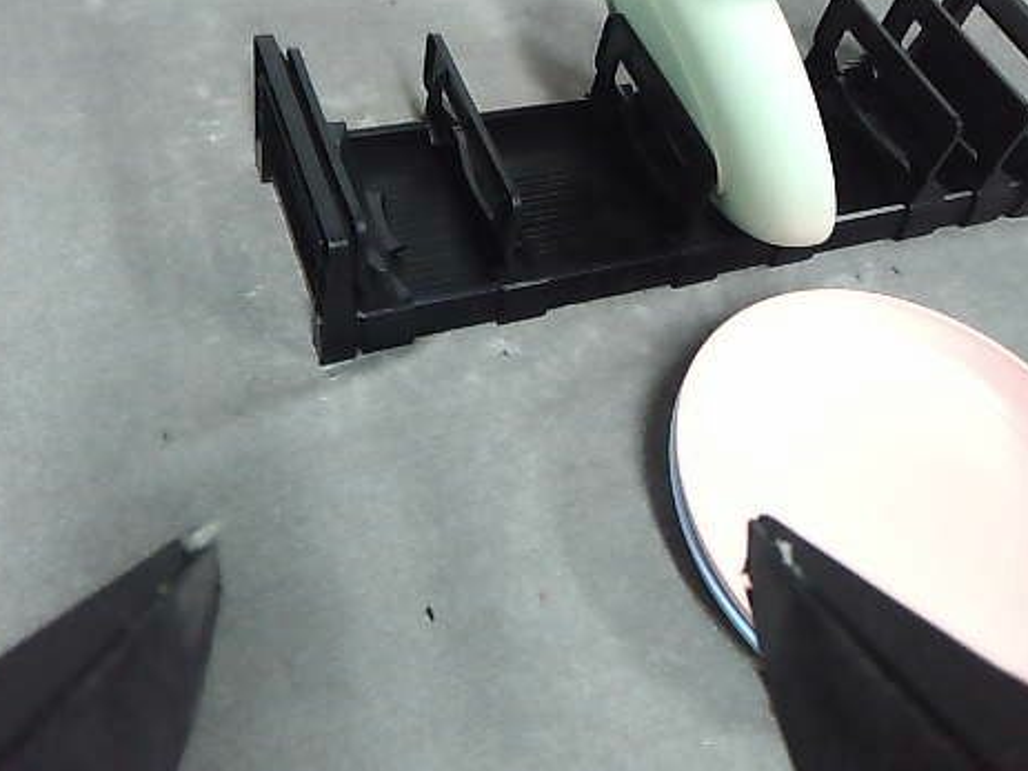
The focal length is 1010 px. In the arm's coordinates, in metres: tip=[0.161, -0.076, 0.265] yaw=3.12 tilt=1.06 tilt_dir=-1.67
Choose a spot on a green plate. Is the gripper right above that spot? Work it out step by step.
Green plate: at (702, 23)
Going straight down, the gripper lands: below the image
Gap right in the image ≈ 0.087 m
Gap up in the image ≈ 0.245 m
Image right, in the arm's axes = (cos(yaw), sin(yaw)) = (cos(3.12), sin(3.12)) = (-1.000, 0.022)
Image up, in the arm's axes = (-sin(yaw), cos(yaw)) = (-0.022, -1.000)
Move = gap right × image right + gap up × image up = 0.087 × (-1.000, 0.022) + 0.245 × (-0.022, -1.000) = (-0.092, -0.243) m
Target = tip + move = (0.161, -0.076) + (-0.092, -0.243) = (0.069, -0.319) m
Length of the move = √((-0.092)² + (-0.243)²) = 0.260 m
Lined up (within 0.02 m)? 0.260 ≥ 0.02, so no
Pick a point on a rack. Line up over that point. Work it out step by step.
Rack: at (491, 201)
Going straight down, the gripper lands: below the image
Gap right in the image ≈ 0.028 m
Gap up in the image ≈ 0.251 m
Image right, in the arm's axes = (cos(yaw), sin(yaw)) = (cos(3.12), sin(3.12)) = (-1.000, 0.022)
Image up, in the arm's axes = (-sin(yaw), cos(yaw)) = (-0.022, -1.000)
Move = gap right × image right + gap up × image up = 0.028 × (-1.000, 0.022) + 0.251 × (-0.022, -1.000) = (-0.034, -0.250) m
Target = tip + move = (0.161, -0.076) + (-0.034, -0.250) = (0.127, -0.326) m
Length of the move = √((-0.034)² + (-0.250)²) = 0.252 m
Lined up to begin with (within 0.02 m)? 0.252 ≥ 0.02, so no
